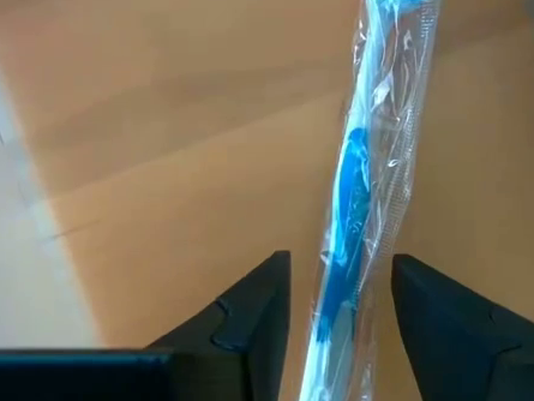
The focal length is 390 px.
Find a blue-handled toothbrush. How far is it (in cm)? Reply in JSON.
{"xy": [348, 205], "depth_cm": 11.7}
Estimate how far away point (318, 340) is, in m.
0.116
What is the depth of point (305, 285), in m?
0.119
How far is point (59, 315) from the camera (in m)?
0.113
